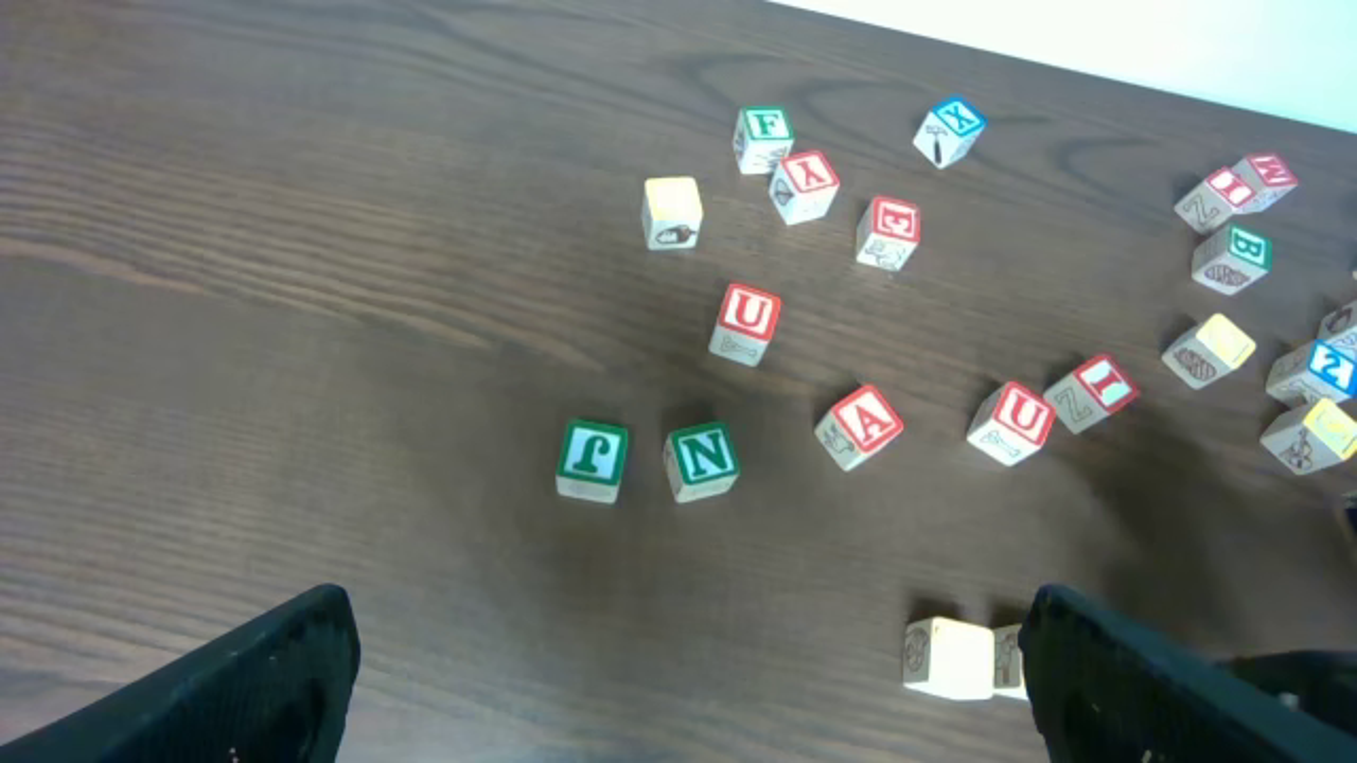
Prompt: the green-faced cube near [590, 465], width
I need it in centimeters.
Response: Roughly 3 centimeters.

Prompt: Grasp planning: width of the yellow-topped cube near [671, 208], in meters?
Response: 0.03 meters

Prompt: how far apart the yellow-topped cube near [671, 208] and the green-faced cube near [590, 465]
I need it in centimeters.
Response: Looks like 16 centimeters.

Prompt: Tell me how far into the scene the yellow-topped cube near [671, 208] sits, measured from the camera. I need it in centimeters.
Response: It's roughly 40 centimeters from the lens.

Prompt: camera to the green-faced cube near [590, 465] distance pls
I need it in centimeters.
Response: 33 centimeters from the camera.

